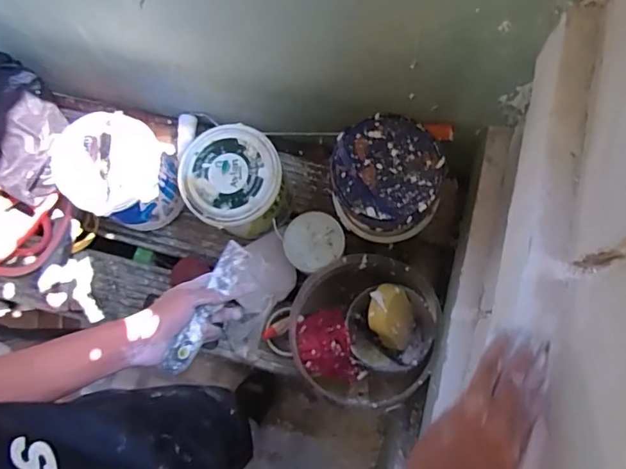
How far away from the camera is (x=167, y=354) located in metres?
0.568

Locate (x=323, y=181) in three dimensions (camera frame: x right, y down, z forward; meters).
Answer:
(0.023, -0.114, 1.078)

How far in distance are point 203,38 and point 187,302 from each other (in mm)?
446

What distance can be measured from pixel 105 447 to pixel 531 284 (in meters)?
0.419

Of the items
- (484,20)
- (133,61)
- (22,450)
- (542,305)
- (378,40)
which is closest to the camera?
(22,450)

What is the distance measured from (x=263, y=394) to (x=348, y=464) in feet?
1.039

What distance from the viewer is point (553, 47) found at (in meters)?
0.554

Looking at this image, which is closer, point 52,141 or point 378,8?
point 378,8

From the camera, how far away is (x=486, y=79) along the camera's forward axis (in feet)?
2.297

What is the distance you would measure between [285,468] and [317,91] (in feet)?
3.658

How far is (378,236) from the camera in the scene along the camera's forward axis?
0.856 meters

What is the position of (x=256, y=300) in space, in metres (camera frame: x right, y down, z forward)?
(-0.107, 0.126, 0.958)

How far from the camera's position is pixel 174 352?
1.872 feet

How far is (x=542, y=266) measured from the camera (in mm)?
473

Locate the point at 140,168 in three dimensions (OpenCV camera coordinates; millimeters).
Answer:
(-305, -118, 902)

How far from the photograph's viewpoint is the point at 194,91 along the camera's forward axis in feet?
3.187

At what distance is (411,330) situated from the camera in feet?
3.033

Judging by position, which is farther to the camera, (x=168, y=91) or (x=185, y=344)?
(x=168, y=91)

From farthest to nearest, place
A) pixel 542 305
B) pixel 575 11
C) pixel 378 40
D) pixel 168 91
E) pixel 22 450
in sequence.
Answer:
pixel 168 91 → pixel 378 40 → pixel 575 11 → pixel 542 305 → pixel 22 450

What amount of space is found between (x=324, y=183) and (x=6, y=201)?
0.666m

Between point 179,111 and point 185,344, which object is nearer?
point 185,344

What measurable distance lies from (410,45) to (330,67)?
139 millimetres

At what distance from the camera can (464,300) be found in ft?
2.466
